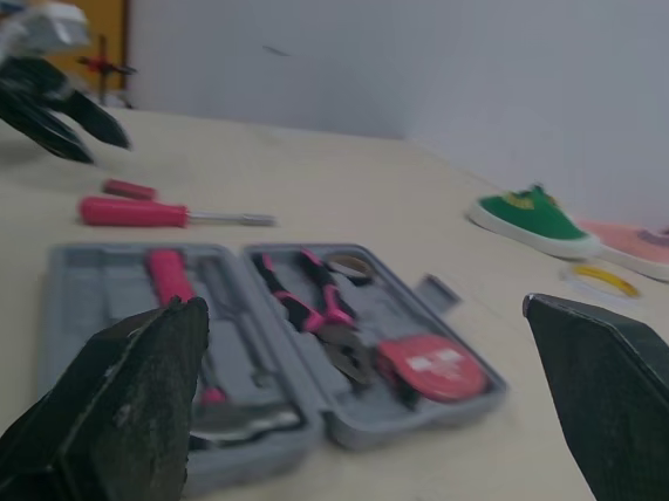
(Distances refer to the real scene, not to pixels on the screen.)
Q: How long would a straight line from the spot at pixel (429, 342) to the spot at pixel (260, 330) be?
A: 10.8cm
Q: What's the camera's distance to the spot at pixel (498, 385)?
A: 27.7cm
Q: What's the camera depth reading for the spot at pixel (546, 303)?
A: 9.2cm
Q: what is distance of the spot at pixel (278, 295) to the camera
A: 31.9cm
